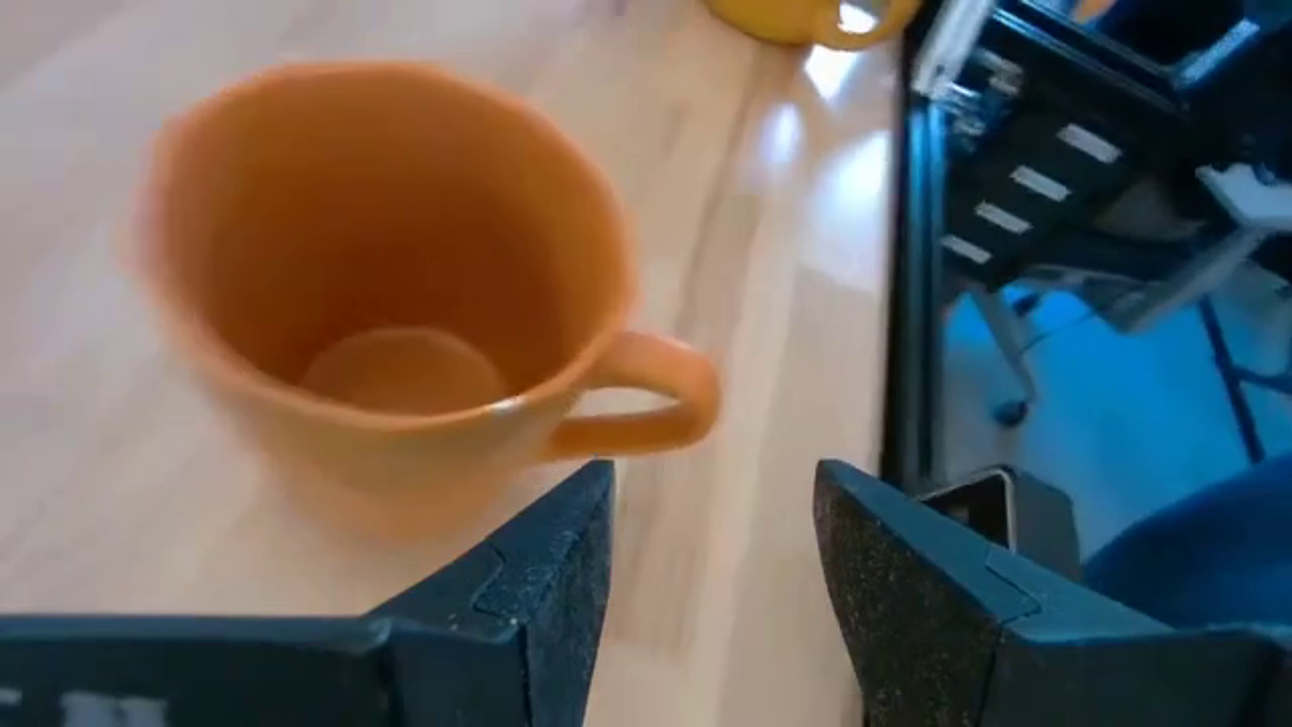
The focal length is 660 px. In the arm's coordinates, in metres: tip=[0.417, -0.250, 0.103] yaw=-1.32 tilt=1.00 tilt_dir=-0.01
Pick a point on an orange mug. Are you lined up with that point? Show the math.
Orange mug: pixel (465, 350)
Going straight down, the gripper lands at: (552, 626)
Offset right in the picture ≈ -0.041 m
Offset up in the picture ≈ 0.069 m
Picture right, in the arm's axes = (cos(yaw), sin(yaw)) = (cos(-1.32), sin(-1.32)) = (0.248, -0.969)
Picture up, in the arm's axes = (-sin(yaw), cos(yaw)) = (0.969, 0.248)
Move = offset right * picture right + offset up * picture up = -0.041 * (0.248, -0.969) + 0.069 * (0.969, 0.248) = (0.057, 0.057) m
Target = tip + move = (0.417, -0.250) + (0.057, 0.057) = (0.474, -0.193) m
Length of the move = sqrt(0.057^2 + 0.057^2) = 0.081 m
Lined up (within 0.02 m)? 0.081 >= 0.02, so no
